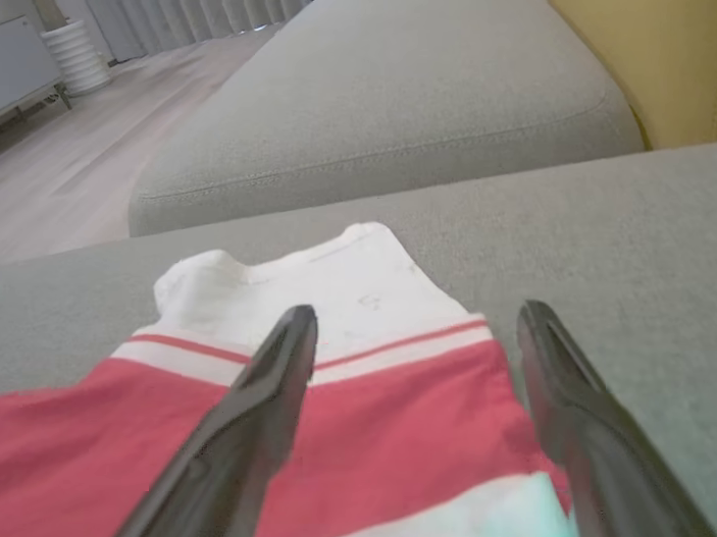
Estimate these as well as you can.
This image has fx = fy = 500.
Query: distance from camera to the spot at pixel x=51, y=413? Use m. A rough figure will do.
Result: About 0.19 metres.
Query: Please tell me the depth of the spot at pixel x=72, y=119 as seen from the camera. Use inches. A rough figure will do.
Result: Looks like 105 inches.
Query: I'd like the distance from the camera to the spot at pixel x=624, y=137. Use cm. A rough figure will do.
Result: I'd estimate 45 centimetres.
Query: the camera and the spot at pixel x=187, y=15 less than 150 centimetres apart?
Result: no
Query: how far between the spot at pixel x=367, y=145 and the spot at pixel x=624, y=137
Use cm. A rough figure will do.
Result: Just about 25 centimetres.
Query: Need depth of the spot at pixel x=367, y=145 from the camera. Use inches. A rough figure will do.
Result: Its depth is about 19 inches.
